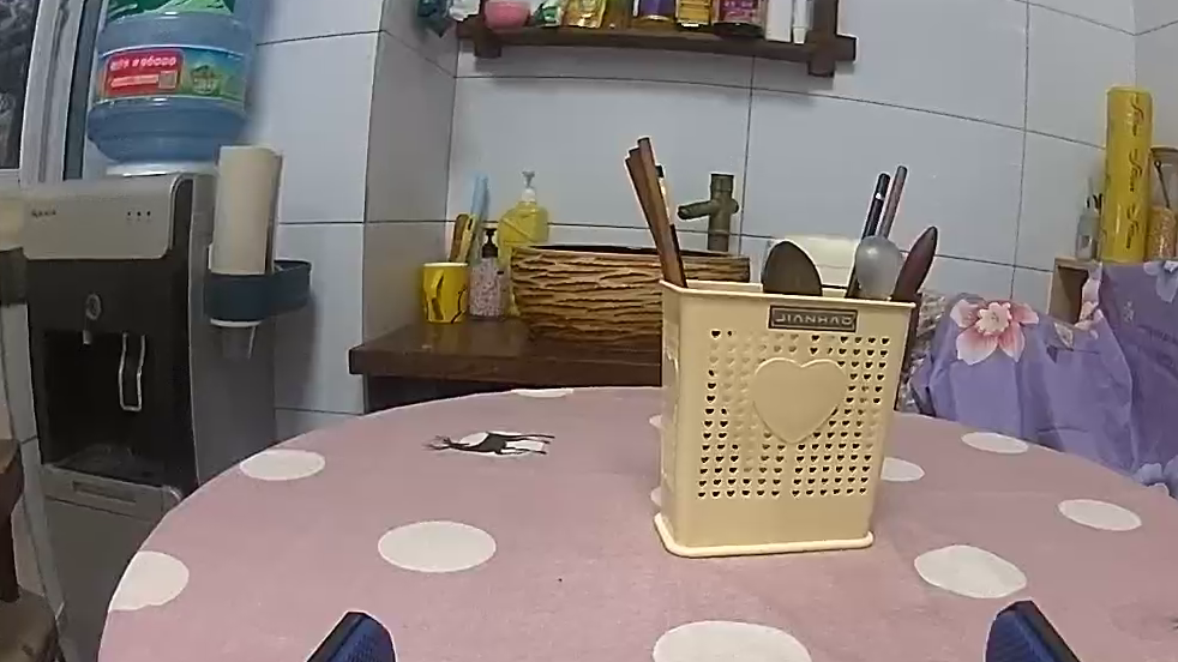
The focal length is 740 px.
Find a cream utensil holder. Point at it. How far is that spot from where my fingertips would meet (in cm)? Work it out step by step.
Where the fingertips would meet: at (689, 595), depth ~ 13.1 cm
Cream utensil holder: at (779, 391), depth ~ 41.5 cm
Forward = object depth - fingertip depth = 41.5 - 13.1 = 28.4 cm
Right of the fingertips ~ 5.0 cm
Down from the fingertips ~ -4.2 cm
Straight-line distance = sqrt(forward**2 + right**2 + down**2) = sqrt(28.4**2 + 5.0**2 + (-4.2)**2) = 29.1 cm
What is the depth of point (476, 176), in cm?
136.1
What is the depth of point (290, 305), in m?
0.92
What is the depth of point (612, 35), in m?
1.26
